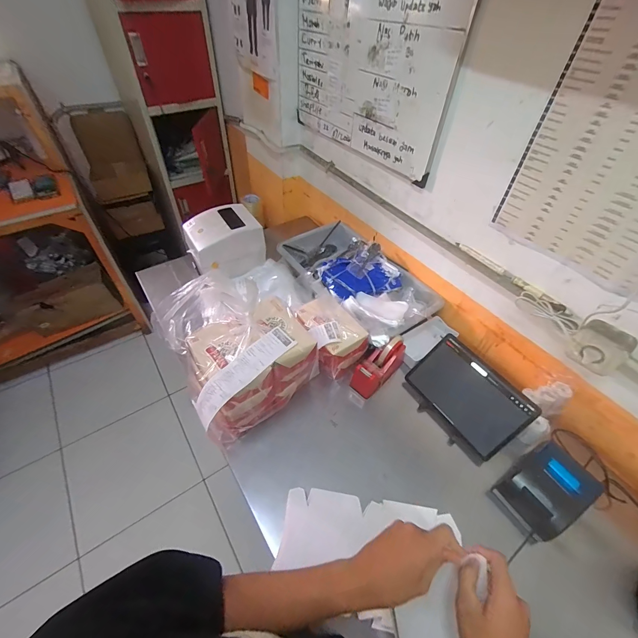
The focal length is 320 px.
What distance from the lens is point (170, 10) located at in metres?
1.181

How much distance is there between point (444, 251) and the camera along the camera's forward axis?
2.771 ft

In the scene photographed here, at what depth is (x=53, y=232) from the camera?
142.0 cm

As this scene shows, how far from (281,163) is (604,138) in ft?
3.097

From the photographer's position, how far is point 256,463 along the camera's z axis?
73.1cm

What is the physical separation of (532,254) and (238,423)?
71.3cm

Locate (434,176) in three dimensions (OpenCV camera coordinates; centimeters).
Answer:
(28.0, -34.7, 76.6)

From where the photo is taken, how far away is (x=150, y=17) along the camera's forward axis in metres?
1.140

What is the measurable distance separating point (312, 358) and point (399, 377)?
271 mm

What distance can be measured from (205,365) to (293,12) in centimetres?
99.5

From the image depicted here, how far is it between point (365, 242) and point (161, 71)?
1.098m

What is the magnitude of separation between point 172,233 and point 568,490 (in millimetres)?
2204

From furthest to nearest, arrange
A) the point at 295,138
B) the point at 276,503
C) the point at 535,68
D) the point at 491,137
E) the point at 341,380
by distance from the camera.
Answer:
the point at 295,138 → the point at 341,380 → the point at 276,503 → the point at 491,137 → the point at 535,68

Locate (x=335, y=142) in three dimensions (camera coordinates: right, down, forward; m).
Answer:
(0.051, -0.559, 1.000)

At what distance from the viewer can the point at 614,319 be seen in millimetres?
585

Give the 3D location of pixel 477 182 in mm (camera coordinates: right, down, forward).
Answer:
(347, -300, 691)

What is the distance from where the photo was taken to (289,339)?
65.7 centimetres

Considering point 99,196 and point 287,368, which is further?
point 99,196

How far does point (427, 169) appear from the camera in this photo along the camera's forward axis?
0.770 m

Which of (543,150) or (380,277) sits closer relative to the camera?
(543,150)

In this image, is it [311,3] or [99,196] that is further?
[99,196]

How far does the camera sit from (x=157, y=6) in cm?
114.9

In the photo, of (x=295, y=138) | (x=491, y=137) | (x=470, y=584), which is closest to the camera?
(x=470, y=584)
